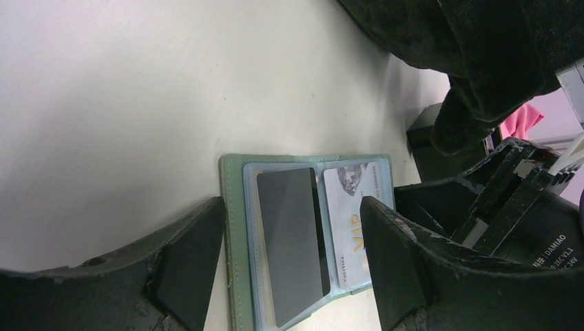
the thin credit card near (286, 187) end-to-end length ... 8.6 centimetres
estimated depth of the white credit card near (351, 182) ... 22.2 centimetres
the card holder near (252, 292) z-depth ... 15.7 centimetres
